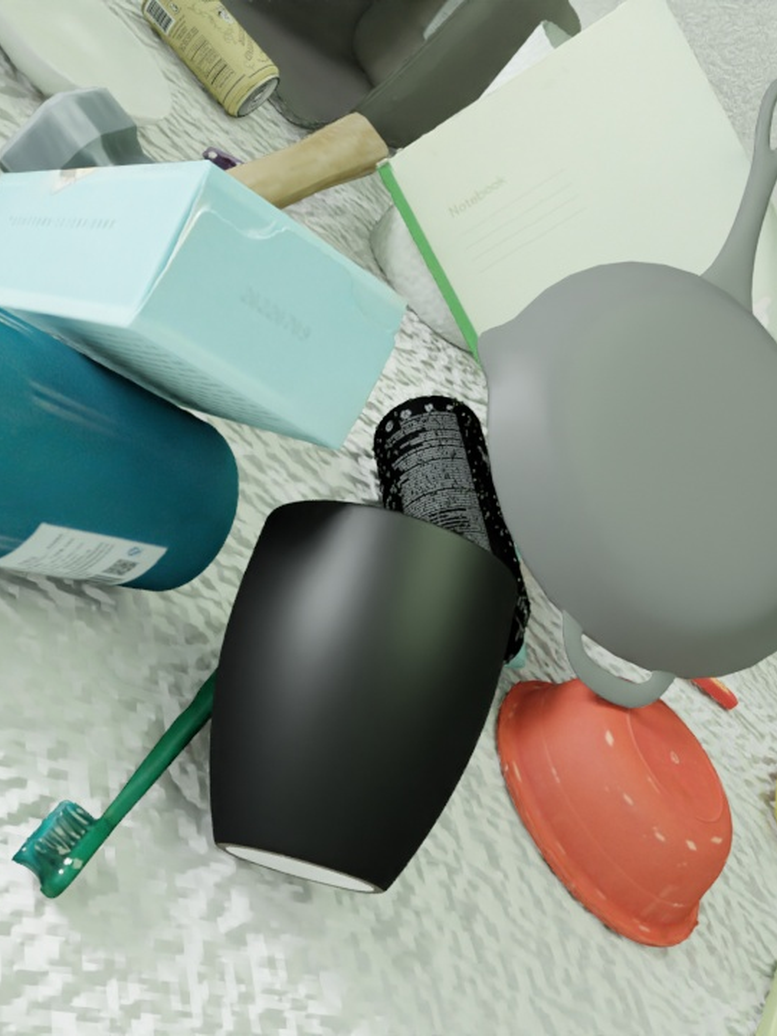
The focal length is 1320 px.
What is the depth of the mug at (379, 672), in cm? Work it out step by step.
Endpoints: (404, 513), (285, 873)
True size ≈ 11.9 cm
Apparent size = √((404 − 285)² + (873 − 513)²) = 379 px
Distance = focal length × true size / apparent size = 1320 × 11.9 / 379 = 41.4 cm
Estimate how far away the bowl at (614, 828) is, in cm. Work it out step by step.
Endpoints: (528, 681), (680, 942)
True size ≈ 13.1 cm
Apparent size = √((680 − 528)² + (942 − 681)²) = 302 px
Distance = focal length × true size / apparent size = 1320 × 13.1 / 302 = 57.3 cm
